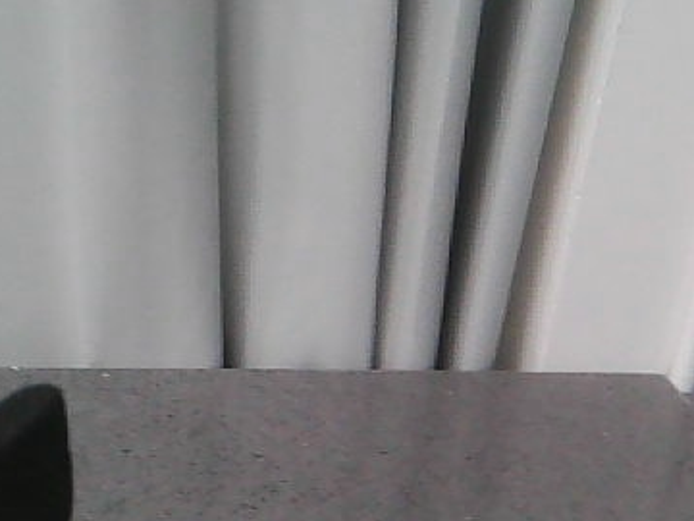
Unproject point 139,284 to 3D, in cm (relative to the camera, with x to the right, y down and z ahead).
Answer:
(-14.2, 1.6, 66.9)

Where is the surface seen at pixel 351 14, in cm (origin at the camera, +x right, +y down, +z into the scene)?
(0.3, -16.0, 60.9)

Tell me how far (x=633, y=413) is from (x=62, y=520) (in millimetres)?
645

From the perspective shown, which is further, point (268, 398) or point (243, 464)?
point (268, 398)

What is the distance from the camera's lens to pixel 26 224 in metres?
0.668

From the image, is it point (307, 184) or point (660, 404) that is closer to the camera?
point (307, 184)

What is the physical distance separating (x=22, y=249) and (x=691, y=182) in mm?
485

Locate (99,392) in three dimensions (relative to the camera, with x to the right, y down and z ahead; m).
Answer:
(-0.166, 0.088, 0.665)

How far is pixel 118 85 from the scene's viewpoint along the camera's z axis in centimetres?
60.1

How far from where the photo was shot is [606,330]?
74.3 centimetres

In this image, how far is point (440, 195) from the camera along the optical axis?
0.675 metres

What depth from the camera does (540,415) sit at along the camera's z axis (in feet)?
2.273

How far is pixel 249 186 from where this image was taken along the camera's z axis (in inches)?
26.40

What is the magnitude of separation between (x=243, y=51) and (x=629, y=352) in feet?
1.265

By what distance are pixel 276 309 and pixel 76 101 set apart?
0.206m

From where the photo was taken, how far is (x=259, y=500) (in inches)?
22.99

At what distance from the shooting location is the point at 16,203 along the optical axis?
0.663 metres

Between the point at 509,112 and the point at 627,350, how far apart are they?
0.227 metres

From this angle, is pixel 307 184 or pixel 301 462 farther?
pixel 307 184

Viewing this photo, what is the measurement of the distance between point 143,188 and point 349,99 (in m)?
0.148

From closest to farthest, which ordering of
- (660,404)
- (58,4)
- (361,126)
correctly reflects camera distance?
(58,4) < (361,126) < (660,404)

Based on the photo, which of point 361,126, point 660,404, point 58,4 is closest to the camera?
point 58,4

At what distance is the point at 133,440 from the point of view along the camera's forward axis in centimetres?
62.2
